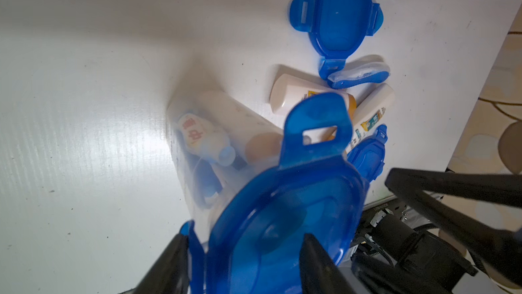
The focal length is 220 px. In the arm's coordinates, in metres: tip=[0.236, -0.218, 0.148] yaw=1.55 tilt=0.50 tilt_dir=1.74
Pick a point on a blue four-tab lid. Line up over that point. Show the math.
Blue four-tab lid: at (337, 14)
Going straight down, the gripper lands at: (244, 245)
Error right in the image: about 0.172 m
Error up in the image: about 0.092 m
Image right, in the arm's axes = (cos(yaw), sin(yaw)) = (cos(1.55), sin(1.55)) = (0.021, 1.000)
Image up, in the arm's axes = (-sin(yaw), cos(yaw)) = (-1.000, 0.021)
Move = error right * image right + error up * image up = 0.172 * (0.021, 1.000) + 0.092 * (-1.000, 0.021) = (-0.088, 0.174) m
Target = tip + move = (0.236, -0.218) + (-0.088, 0.174) = (0.148, -0.044) m
Distance to move = sqrt((-0.088)^2 + 0.174^2) = 0.195 m
Lined up already (within 0.02 m)? 0.195 >= 0.02, so no
